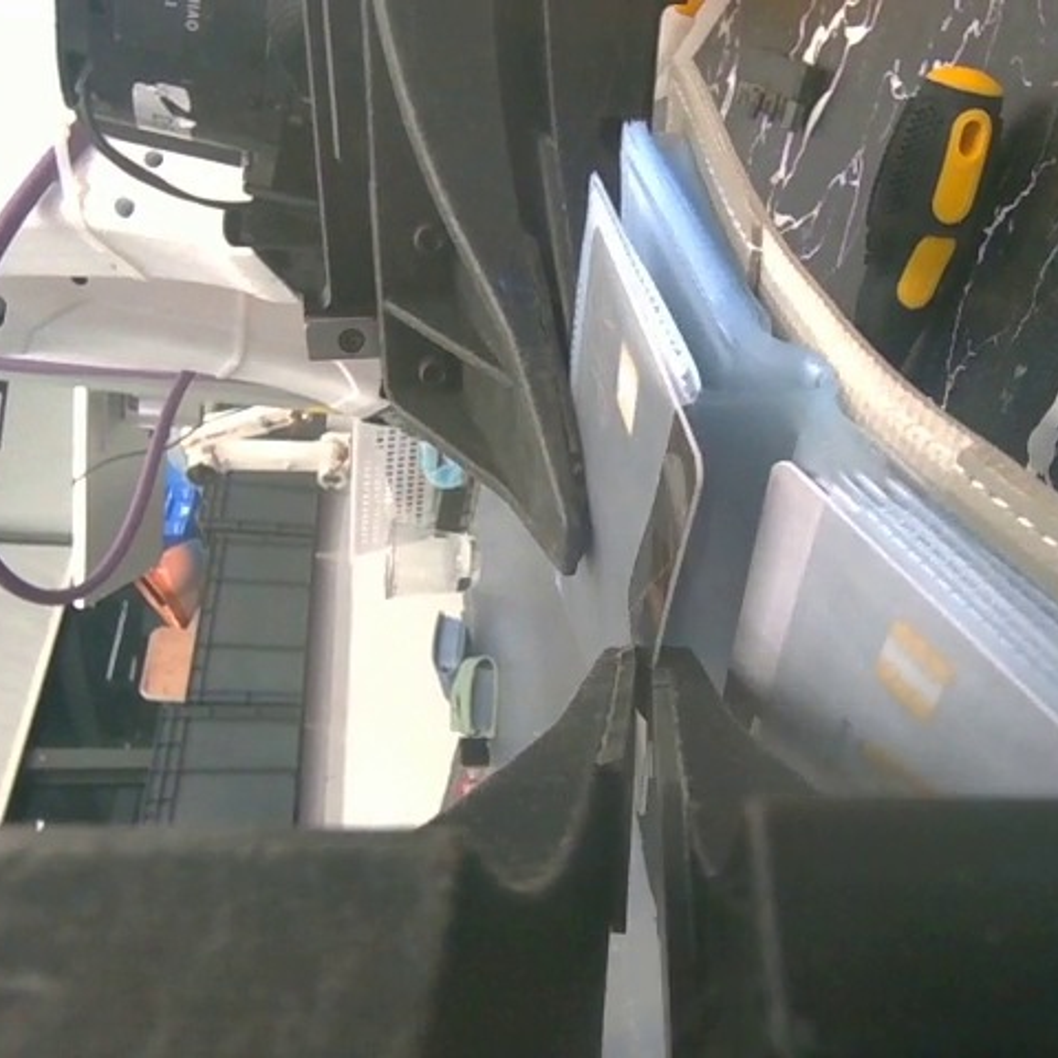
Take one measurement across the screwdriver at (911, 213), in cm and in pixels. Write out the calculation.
True span ≈ 2.8 cm
Edge pixels: (869, 204), (968, 227)
Span in pixels = √((968 - 869)² + (227 - 204)²) = 102 px
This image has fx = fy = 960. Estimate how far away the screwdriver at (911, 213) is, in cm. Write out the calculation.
Distance from the camera = focal length · true span / span in pixels = 960 · 2.8 / 102 = 26.4 cm
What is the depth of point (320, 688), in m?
2.646
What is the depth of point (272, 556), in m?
2.875
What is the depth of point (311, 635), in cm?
274.6
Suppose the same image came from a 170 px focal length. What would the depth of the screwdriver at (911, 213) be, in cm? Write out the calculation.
Distance from the camera = focal length · true span / span in pixels = 170 · 2.8 / 102 = 4.7 cm
